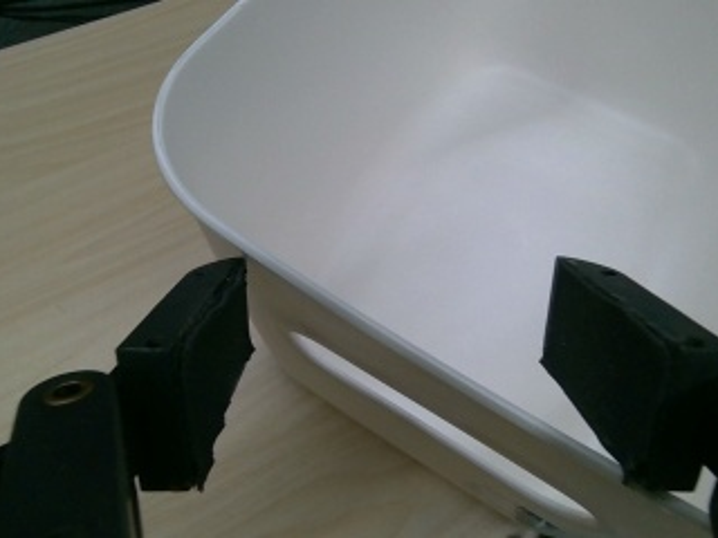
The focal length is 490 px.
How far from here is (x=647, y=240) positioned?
0.254 m

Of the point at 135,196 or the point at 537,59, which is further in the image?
the point at 537,59

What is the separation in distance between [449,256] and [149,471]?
19.5 centimetres

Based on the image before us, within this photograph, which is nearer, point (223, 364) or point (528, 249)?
point (223, 364)

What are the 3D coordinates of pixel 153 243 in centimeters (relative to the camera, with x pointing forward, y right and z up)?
(25.5, -10.8, 1.4)

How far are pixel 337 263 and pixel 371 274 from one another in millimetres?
18

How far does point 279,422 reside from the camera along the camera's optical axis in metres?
0.217

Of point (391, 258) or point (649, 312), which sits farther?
point (391, 258)

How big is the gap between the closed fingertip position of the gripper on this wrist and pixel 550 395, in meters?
0.141

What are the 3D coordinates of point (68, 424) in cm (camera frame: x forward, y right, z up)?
(6.0, -3.6, -2.0)

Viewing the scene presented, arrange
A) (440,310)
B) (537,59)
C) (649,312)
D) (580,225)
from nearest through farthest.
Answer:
(649,312)
(440,310)
(580,225)
(537,59)

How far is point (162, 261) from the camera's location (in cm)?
25.1

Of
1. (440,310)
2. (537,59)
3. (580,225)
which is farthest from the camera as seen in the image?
(537,59)

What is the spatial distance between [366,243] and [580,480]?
170 millimetres

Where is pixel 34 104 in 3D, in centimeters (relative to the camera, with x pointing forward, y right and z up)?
(29.6, -20.0, 10.2)

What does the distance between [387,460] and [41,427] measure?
17.2 cm

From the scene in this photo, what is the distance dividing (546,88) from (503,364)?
177mm

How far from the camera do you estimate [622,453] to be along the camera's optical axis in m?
0.080

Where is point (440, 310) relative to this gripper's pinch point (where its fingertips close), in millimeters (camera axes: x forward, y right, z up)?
(124, 30, -14)

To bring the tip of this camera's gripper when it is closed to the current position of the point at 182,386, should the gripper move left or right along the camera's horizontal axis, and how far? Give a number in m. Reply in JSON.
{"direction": "left", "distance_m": 0.036}

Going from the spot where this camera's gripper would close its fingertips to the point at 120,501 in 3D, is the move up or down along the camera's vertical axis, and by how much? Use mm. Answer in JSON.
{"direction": "down", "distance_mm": 18}

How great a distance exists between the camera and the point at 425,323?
233 mm

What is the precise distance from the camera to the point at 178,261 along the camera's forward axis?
0.251 m

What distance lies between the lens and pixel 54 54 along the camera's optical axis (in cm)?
31.4

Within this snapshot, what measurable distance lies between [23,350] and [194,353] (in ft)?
0.680

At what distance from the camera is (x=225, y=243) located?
117 mm

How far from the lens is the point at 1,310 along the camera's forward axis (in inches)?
9.35
